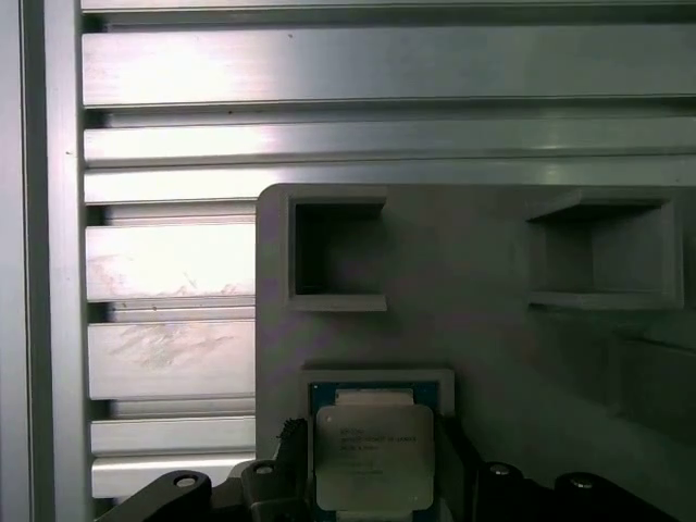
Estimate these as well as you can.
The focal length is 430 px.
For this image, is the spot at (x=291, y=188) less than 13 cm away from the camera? No
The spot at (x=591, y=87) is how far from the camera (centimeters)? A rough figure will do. Around 18 cm
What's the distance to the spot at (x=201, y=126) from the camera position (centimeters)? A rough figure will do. Around 18 cm
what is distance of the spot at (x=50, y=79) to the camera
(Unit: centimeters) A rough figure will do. Around 18 cm
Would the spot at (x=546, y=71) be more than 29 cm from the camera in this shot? No
